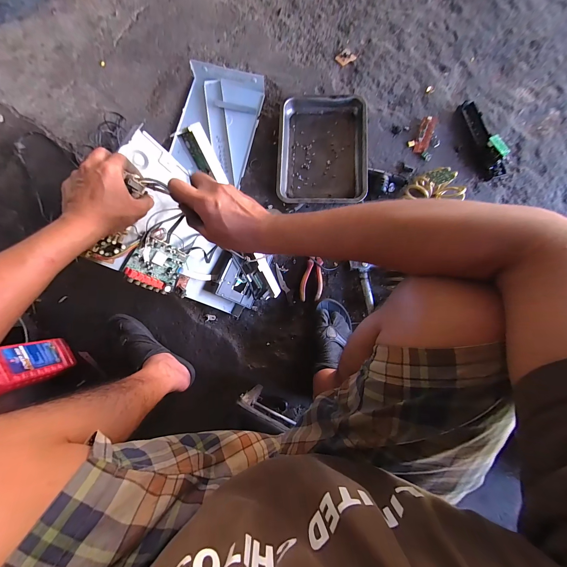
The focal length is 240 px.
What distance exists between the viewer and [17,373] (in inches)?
21.84

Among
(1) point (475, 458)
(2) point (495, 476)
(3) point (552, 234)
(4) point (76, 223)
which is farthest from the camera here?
(4) point (76, 223)

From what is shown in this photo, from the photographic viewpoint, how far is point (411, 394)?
22.7 centimetres

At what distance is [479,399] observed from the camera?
0.195m

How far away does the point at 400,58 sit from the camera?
814 millimetres

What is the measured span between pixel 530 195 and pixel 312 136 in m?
0.712

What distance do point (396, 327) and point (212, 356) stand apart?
0.559m

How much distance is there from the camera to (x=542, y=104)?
2.552 feet

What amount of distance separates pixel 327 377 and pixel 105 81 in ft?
3.653

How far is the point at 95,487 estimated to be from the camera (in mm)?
229

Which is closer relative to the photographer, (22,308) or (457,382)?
(457,382)

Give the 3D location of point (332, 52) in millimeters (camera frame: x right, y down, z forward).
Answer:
(163, -775, 816)

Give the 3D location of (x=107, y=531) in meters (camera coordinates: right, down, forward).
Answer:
(-0.160, 0.226, 0.221)

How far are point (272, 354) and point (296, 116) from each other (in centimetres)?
74.3

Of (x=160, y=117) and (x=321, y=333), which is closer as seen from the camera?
(x=321, y=333)

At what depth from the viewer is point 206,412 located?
66.4cm

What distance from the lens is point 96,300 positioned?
697 millimetres

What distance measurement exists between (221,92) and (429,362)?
941 mm

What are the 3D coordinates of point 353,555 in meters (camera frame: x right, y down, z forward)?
(0.050, 0.195, 0.175)

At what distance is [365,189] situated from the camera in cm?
69.5

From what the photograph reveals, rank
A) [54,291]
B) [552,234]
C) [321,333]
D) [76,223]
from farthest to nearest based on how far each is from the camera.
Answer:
[54,291], [321,333], [76,223], [552,234]

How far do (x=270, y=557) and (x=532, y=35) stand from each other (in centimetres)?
148.7

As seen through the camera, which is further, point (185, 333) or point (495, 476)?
point (185, 333)
